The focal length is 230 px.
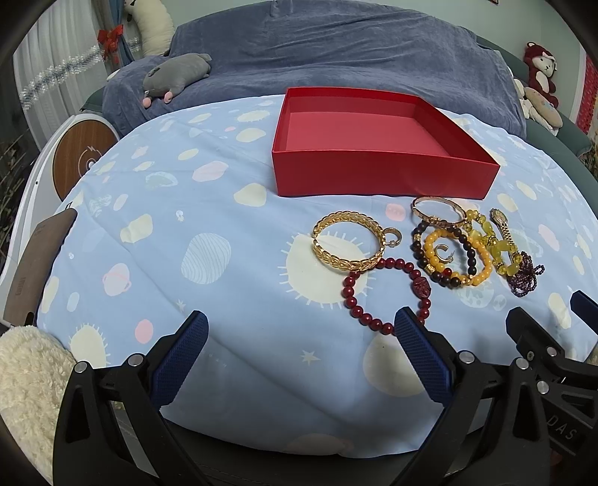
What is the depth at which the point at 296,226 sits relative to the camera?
0.192 meters

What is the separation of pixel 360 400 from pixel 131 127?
4.331ft

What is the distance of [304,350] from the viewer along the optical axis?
0.421 ft

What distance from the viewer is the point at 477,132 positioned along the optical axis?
339mm

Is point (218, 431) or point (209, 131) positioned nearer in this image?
point (218, 431)

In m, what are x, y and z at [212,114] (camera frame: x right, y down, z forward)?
(-0.187, -0.274, 0.412)

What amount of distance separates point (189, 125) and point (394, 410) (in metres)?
0.515

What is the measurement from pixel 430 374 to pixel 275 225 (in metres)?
0.158

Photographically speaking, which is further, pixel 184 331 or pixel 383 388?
pixel 383 388

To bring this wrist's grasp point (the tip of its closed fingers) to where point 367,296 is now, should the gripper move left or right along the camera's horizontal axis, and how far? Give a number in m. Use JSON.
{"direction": "right", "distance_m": 0.047}

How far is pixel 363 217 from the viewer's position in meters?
0.188

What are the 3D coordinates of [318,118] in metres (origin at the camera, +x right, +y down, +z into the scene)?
(0.031, -0.205, 0.339)

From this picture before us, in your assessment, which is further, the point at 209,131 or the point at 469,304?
the point at 209,131

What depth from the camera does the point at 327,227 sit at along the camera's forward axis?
0.190 m

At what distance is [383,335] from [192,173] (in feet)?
0.887

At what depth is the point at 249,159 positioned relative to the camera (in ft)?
0.869

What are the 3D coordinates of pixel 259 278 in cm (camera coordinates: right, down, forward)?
(-2.8, 2.5, 16.2)

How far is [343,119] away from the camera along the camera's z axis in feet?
1.108

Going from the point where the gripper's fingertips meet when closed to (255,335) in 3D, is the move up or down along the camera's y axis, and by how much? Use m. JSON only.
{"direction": "down", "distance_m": 0.024}

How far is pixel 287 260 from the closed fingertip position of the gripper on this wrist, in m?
0.046

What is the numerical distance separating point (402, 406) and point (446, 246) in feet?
0.432

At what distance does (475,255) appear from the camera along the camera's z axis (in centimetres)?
16.1

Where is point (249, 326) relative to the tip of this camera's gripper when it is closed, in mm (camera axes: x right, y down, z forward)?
(-32, 19, 9)

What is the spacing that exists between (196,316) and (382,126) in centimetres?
36.3

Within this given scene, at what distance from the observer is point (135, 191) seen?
250 millimetres

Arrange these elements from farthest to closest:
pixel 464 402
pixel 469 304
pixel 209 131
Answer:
1. pixel 209 131
2. pixel 469 304
3. pixel 464 402

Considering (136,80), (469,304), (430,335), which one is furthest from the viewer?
(136,80)
